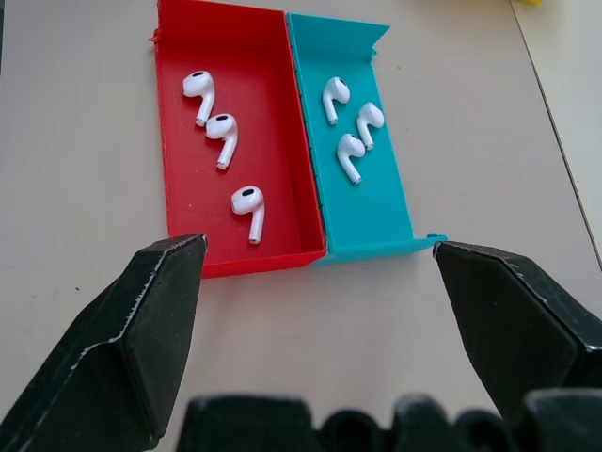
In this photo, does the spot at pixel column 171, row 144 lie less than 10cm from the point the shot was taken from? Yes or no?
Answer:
No
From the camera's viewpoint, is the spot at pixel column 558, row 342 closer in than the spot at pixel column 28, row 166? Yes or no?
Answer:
Yes
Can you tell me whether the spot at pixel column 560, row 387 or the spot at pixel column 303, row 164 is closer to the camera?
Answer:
spot at pixel column 560, row 387
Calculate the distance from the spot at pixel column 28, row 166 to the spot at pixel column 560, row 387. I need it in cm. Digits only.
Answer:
21.3
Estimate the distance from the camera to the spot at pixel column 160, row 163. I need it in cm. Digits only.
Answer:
19.5
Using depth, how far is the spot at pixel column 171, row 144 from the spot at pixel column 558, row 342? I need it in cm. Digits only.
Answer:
18.7
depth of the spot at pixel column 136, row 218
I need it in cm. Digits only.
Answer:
18.3
